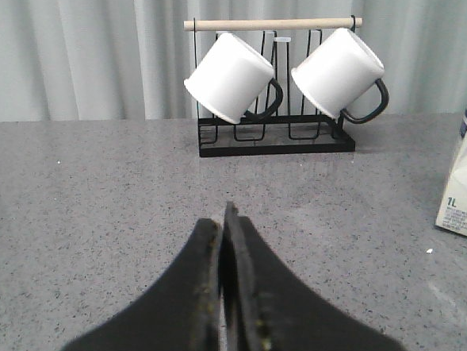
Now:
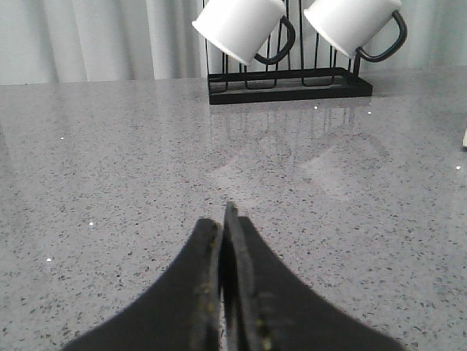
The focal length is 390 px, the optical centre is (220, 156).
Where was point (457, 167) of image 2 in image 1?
[429, 251]
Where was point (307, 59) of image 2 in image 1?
[294, 106]
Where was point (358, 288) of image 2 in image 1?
out of view
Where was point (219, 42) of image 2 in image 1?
[210, 104]
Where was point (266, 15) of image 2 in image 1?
[255, 81]
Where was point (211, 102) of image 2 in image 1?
[201, 154]
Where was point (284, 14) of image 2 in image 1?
[272, 77]
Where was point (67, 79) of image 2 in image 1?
[59, 117]
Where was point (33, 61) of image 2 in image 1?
[25, 99]
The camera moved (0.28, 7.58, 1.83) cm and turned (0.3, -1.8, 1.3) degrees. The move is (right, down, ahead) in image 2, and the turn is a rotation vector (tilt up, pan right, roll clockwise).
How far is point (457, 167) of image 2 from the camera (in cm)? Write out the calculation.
Match in image 1: (429, 251)
Lens distortion: small
Without the rotation = (429, 251) rotated by (-0.3, 1.8, -1.3) degrees = (448, 250)
Disparity in y = 250 - 167 = 83 px
Pixels from centre = 250 - 156 = 94 px
Depth = (focal length · move down - pixels from centre · move ahead) / disparity = (390 · 7.58 - 94 · 1.83) / 83 = (2956.2 - 172.02) / 83 = 2784.18 / 83 = 33.5 cm
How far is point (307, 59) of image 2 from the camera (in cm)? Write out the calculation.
Match in image 1: (294, 106)
Lens distortion: small
Without the rotation = (294, 106) rotated by (-0.3, 1.8, -1.3) degrees = (306, 106)
Disparity in y = 106 - 59 = 47 px
Pixels from centre = 106 - 156 = -50 px
Depth = (focal length · move down - pixels from centre · move ahead) / disparity = (390 · 7.58 - (-50) · 1.83) / 47 = (2956.2 - (-91.5)) / 47 = 3047.7 / 47 = 64.8 cm
